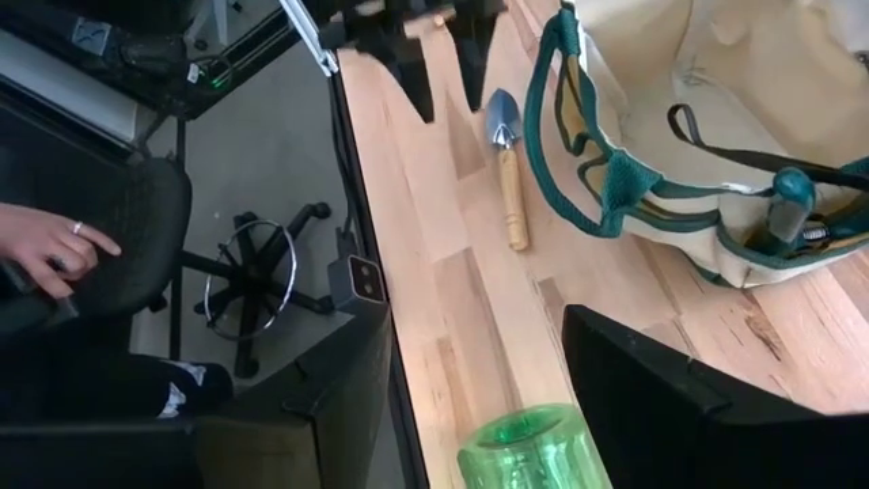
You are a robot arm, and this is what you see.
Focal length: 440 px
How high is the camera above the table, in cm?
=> The camera is at 35.2 centimeters.
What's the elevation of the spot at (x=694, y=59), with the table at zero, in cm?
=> Its height is 2.6 centimeters.
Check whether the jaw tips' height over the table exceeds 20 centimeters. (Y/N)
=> Y
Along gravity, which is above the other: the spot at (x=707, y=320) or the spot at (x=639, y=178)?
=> It's the spot at (x=639, y=178).
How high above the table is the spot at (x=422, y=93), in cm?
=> It's 9.2 centimeters up.
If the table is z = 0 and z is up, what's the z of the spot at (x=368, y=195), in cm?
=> Its height is 0.0 centimeters.
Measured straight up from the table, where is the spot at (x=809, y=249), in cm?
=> It's 10.3 centimeters up.
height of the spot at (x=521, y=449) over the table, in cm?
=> It's 6.3 centimeters up.
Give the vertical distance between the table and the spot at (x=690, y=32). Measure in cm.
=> It's 5.6 centimeters up.
